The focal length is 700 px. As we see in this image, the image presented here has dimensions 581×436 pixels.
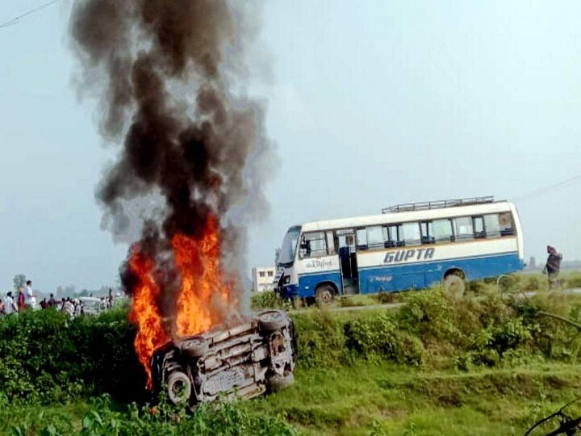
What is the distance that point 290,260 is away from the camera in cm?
2338

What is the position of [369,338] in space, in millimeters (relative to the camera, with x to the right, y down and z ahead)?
(1953, 2994, 17438)

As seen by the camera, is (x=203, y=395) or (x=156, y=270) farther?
(x=156, y=270)

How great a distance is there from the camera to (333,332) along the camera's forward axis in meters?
17.5

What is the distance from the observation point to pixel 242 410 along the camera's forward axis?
10055 millimetres

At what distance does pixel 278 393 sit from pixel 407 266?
351 inches

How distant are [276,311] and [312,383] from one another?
188cm

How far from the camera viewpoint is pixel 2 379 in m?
17.5

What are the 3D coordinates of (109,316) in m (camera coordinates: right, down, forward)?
(-4.71, 2.57, 18.28)

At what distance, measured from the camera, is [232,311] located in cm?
1631

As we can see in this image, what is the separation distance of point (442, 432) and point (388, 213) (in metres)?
10.7

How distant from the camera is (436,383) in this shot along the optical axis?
15.4 meters

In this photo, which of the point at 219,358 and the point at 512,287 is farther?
the point at 512,287

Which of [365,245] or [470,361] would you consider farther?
[365,245]

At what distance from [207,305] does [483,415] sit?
6.50 m

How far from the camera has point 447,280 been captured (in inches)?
893

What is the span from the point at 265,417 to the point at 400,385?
762 cm

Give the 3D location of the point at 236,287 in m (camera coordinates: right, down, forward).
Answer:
(-1.30, 1.70, 17.08)

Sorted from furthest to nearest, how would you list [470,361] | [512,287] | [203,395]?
[512,287]
[470,361]
[203,395]

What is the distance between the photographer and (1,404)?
13.7 m

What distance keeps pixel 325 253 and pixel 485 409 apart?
9.54 meters

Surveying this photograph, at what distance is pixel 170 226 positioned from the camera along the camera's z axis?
56.9ft

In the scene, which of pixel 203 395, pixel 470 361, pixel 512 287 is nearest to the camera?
pixel 203 395
